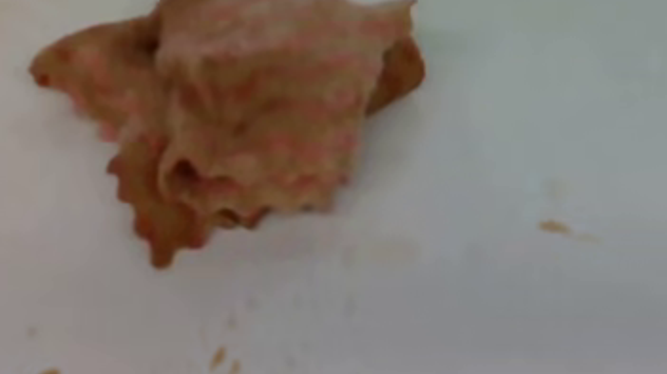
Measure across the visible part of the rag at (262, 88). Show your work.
Physical size ≈ 8.9 cm
Opposite edges: (109, 165), (408, 16)
Apparent size = √((408 − 109)² + (165 − 16)²) = 334 px
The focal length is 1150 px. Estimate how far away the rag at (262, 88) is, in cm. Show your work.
Distance = focal length × physical size / apparent size = 1150 × 8.9 / 334 = 30.6 cm
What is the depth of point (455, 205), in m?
0.30
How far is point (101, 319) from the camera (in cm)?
27.1
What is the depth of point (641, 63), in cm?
34.9
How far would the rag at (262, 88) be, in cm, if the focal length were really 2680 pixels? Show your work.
Distance = focal length × physical size / apparent size = 2680 × 8.9 / 334 = 71.4 cm
